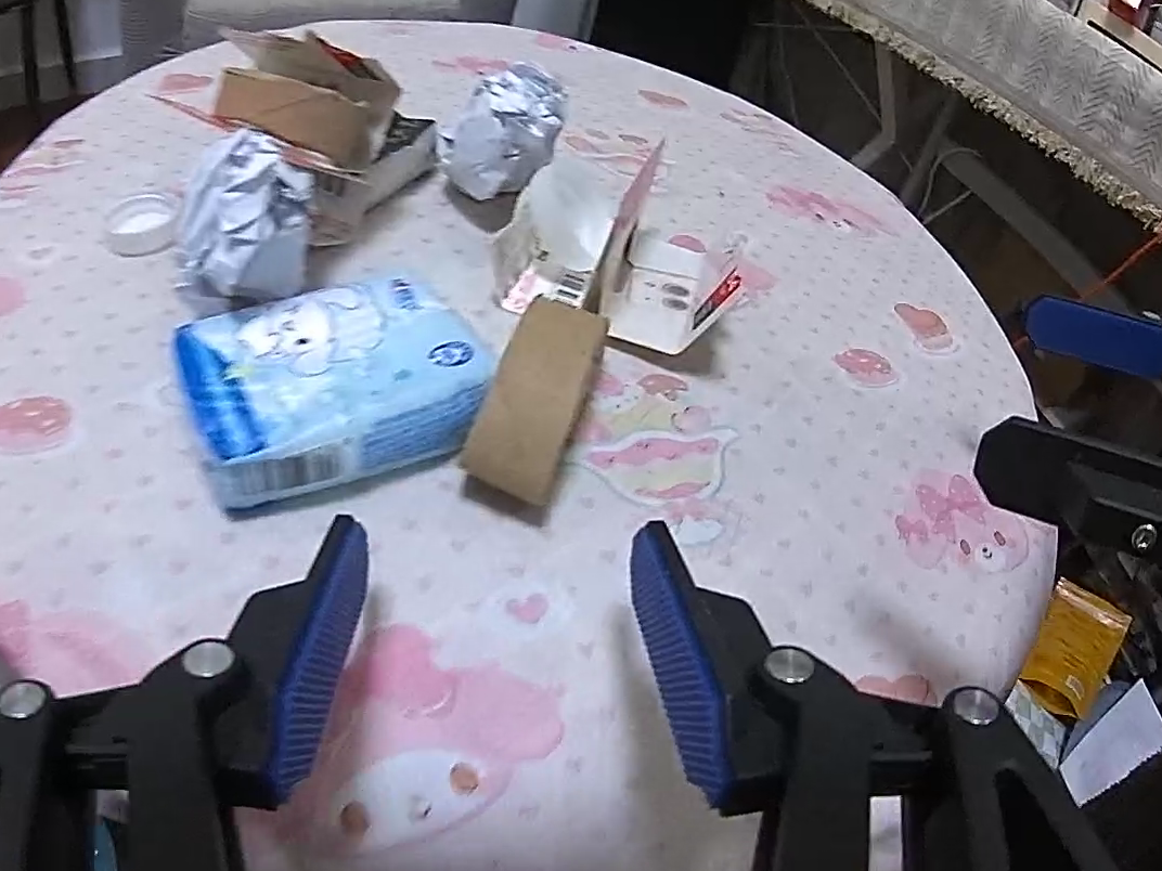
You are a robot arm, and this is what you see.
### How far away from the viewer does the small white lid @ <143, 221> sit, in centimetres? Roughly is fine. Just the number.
22

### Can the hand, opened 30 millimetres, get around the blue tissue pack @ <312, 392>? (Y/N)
N.

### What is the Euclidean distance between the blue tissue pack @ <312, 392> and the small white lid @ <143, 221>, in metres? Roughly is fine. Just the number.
0.12

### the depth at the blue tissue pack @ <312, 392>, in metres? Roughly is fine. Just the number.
0.15

